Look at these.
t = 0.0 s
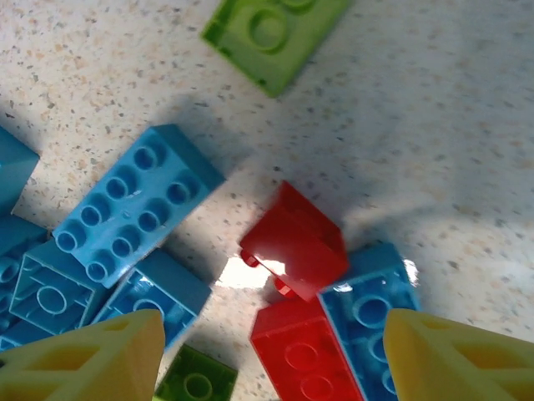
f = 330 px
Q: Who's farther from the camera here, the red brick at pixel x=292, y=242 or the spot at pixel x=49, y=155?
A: spot at pixel x=49, y=155
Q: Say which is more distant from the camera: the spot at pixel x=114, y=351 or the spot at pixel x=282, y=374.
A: spot at pixel x=282, y=374
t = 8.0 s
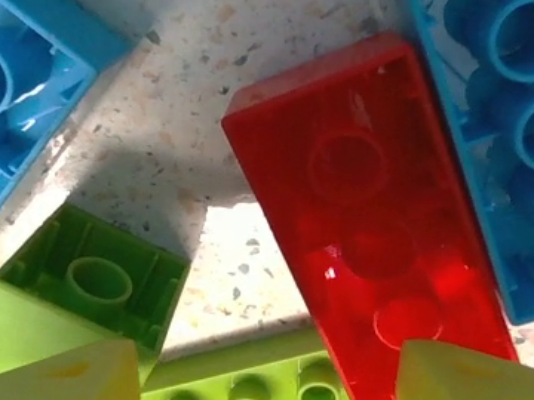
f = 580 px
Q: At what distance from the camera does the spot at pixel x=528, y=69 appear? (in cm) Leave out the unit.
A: 9.1
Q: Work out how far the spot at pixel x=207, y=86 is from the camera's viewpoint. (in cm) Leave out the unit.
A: 11.4
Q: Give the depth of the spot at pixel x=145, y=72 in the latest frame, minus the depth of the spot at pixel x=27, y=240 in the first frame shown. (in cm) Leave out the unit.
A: -2.9
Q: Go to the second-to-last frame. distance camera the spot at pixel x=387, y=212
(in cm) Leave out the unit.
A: 12.8
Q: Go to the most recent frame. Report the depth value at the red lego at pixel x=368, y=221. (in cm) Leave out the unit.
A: 10.0
